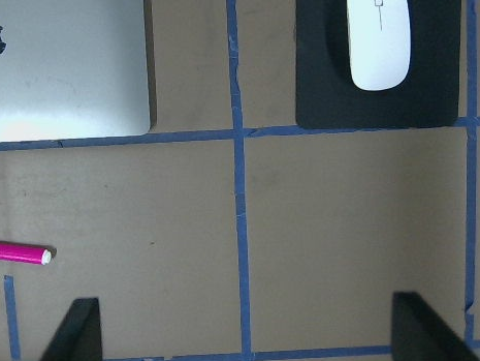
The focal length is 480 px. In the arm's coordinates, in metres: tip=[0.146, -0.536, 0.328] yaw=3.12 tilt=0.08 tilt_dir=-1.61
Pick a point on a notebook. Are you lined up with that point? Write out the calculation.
Notebook: at (11, 31)
Spot straight below the gripper: (220, 177)
Error right in the image ≈ -0.200 m
Error up in the image ≈ 0.151 m
Image right, in the arm's axes = (cos(yaw), sin(yaw)) = (cos(3.12), sin(3.12)) = (-1.000, 0.022)
Image up, in the arm's axes = (-sin(yaw), cos(yaw)) = (-0.022, -1.000)
Move = error right × image right + error up × image up = -0.200 × (-1.000, 0.022) + 0.151 × (-0.022, -1.000) = (0.197, -0.155) m
Target = tip + move = (0.146, -0.536) + (0.197, -0.155) = (0.343, -0.691) m
Length of the move = √(0.197² + (-0.155)²) = 0.251 m
Lined up (within 0.02 m)? 0.251 ≥ 0.02, so no
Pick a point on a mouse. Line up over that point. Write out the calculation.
Mouse: at (378, 10)
Spot straight below the gripper: (220, 177)
Error right in the image ≈ 0.152 m
Error up in the image ≈ 0.157 m
Image right, in the arm's axes = (cos(yaw), sin(yaw)) = (cos(3.12), sin(3.12)) = (-1.000, 0.022)
Image up, in the arm's axes = (-sin(yaw), cos(yaw)) = (-0.022, -1.000)
Move = error right × image right + error up × image up = 0.152 × (-1.000, 0.022) + 0.157 × (-0.022, -1.000) = (-0.155, -0.154) m
Target = tip + move = (0.146, -0.536) + (-0.155, -0.154) = (-0.009, -0.690) m
Length of the move = √((-0.155)² + (-0.154)²) = 0.218 m
Lined up before moving (within 0.02 m)? 0.218 ≥ 0.02, so no
